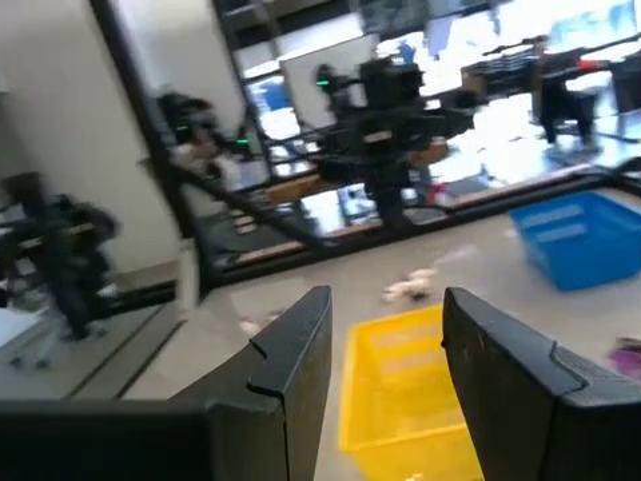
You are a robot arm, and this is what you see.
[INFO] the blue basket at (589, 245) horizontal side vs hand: right
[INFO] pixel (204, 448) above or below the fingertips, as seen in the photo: below
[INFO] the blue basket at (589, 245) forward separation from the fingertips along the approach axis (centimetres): 30.5
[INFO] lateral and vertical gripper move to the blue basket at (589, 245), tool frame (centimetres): right: 21.9 / down: 10.1
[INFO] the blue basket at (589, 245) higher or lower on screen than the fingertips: higher
